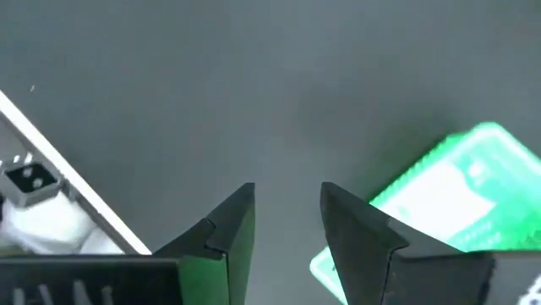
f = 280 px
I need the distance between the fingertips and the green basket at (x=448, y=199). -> ~17.0cm
